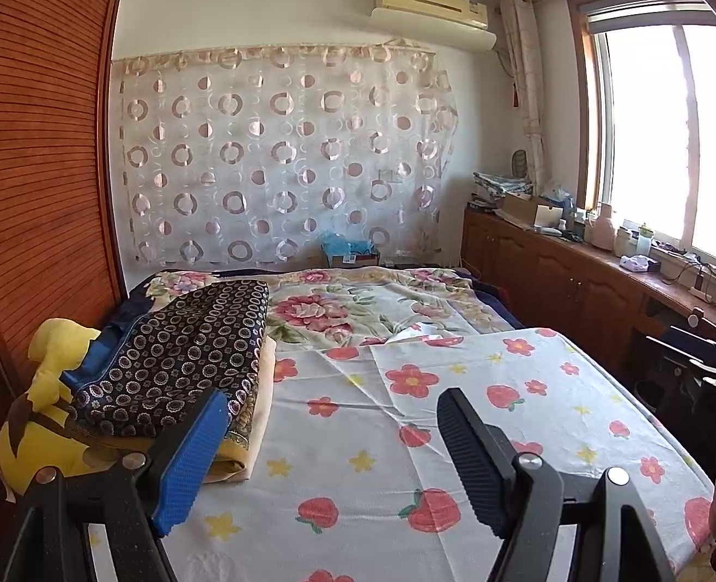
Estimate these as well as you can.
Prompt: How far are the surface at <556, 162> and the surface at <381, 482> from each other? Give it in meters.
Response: The distance is about 2.150 meters.

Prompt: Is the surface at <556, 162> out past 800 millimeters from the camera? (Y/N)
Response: Y

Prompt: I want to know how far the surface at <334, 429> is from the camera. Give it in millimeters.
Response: 321 millimeters.

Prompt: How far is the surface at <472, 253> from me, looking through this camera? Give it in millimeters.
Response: Its depth is about 2171 millimeters.

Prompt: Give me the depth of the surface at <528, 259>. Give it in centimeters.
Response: It's 164.4 centimeters away.

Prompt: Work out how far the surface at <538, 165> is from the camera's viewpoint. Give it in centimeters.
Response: It's 181.5 centimeters away.

